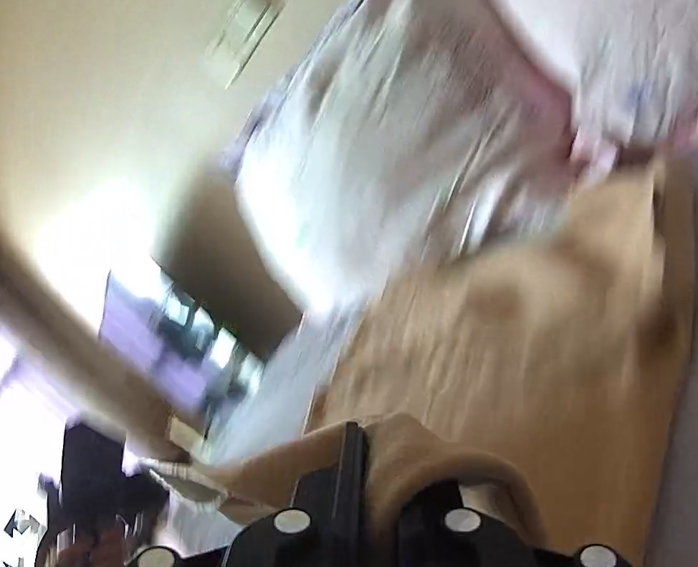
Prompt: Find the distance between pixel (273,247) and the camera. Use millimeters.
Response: About 769 mm.

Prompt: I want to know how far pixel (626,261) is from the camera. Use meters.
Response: About 0.274 m.

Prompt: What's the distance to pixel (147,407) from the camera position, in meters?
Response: About 3.126 m.

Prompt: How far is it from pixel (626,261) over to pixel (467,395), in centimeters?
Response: About 16.0 cm.

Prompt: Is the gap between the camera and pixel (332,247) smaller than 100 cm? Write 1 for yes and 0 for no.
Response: 1

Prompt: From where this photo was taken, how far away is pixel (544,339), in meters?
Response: About 0.297 m.

